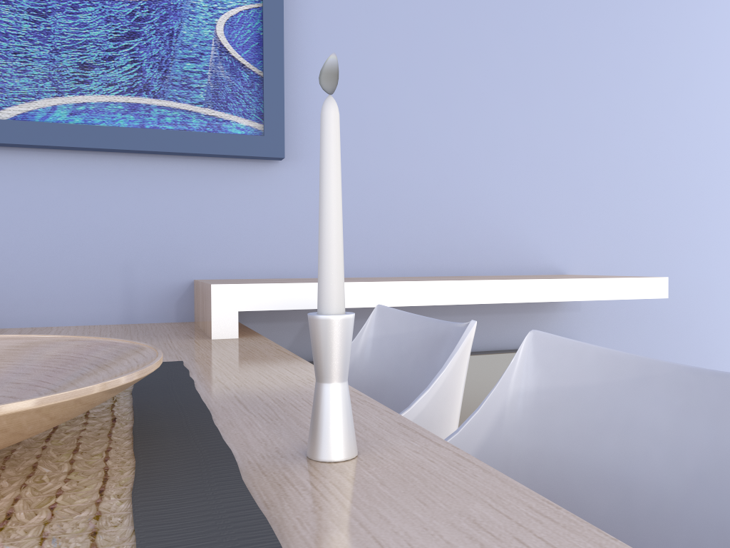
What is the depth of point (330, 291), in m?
0.526
